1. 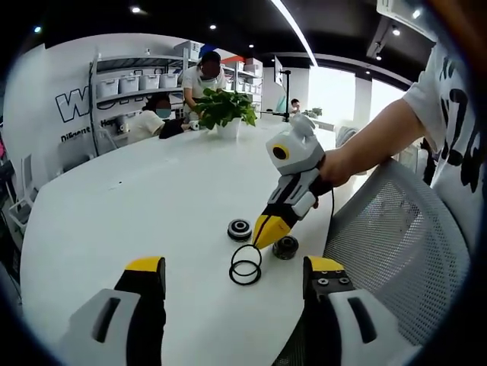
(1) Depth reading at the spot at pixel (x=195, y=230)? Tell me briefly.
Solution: Depth: 288 millimetres.
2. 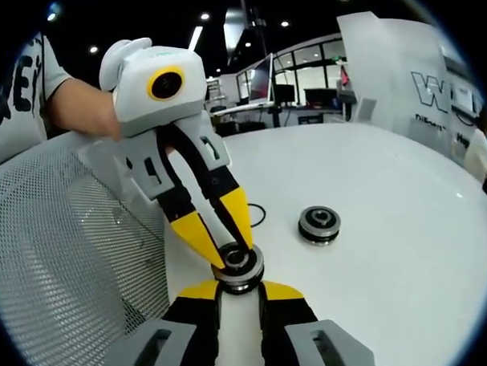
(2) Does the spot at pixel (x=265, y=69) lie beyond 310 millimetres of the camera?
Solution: yes
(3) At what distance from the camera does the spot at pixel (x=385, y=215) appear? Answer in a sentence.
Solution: Its depth is about 157 millimetres.
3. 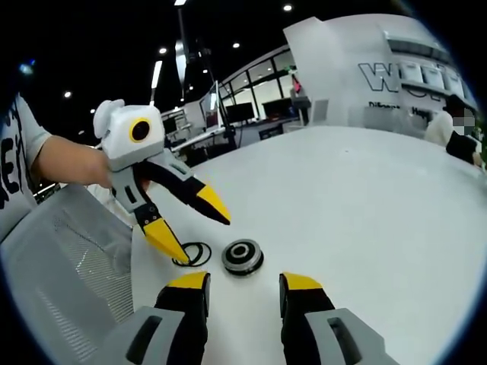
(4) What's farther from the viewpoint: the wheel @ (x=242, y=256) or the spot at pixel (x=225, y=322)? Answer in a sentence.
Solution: I'd go with the wheel @ (x=242, y=256).
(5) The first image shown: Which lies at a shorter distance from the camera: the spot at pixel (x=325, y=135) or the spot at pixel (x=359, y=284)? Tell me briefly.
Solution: the spot at pixel (x=359, y=284)
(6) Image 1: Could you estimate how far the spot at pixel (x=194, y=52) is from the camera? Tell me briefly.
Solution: Maybe 1913 millimetres.
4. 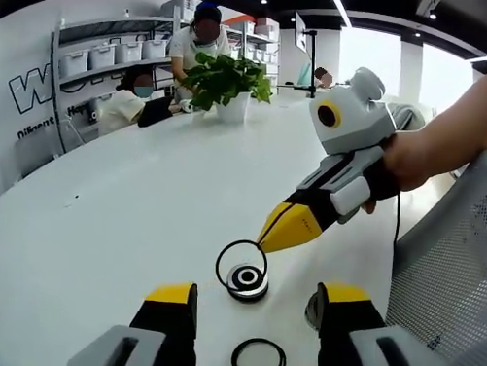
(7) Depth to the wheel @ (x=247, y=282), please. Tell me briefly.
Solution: Estimated at 183 millimetres.
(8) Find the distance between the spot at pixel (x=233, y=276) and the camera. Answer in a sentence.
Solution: The spot at pixel (x=233, y=276) sits about 193 millimetres away.
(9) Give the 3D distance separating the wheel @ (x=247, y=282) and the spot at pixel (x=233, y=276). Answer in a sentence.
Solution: It's about 17 millimetres.
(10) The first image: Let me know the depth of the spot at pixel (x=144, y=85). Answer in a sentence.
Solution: It's roughly 1576 millimetres from the lens.
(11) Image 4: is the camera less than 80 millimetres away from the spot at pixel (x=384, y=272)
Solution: no
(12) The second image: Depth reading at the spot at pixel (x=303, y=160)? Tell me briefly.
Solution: 338 millimetres, roughly.
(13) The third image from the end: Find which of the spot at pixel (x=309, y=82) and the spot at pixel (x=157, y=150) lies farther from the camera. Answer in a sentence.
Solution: The more distant is the spot at pixel (x=309, y=82).
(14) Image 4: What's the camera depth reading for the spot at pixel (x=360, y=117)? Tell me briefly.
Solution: Approximately 152 millimetres.
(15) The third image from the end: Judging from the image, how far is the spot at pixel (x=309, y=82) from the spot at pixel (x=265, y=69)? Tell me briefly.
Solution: Around 3124 millimetres.
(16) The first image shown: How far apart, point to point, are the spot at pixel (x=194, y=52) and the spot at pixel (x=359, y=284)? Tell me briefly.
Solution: Roughly 3076 millimetres.
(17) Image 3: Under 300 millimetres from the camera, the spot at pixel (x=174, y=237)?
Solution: yes
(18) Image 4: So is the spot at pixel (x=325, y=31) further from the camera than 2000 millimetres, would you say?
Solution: yes
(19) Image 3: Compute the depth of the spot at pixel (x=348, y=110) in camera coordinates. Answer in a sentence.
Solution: The spot at pixel (x=348, y=110) sits about 1713 millimetres away.
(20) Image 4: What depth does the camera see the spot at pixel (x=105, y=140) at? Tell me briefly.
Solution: Looks like 792 millimetres.
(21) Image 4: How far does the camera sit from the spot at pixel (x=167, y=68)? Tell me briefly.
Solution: Close to 2493 millimetres.
